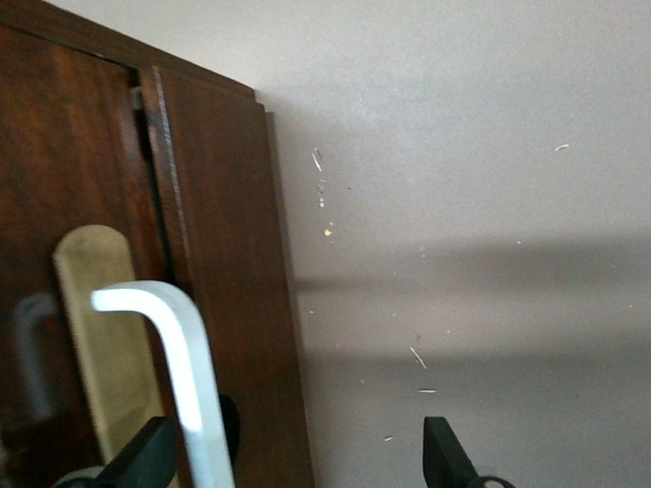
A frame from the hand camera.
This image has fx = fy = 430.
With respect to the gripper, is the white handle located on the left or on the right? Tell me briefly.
Going by the photo, left.
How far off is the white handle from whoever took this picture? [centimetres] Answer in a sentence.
It's about 13.2cm away.
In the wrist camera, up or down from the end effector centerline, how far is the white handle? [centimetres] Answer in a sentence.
Go 5.4cm up.
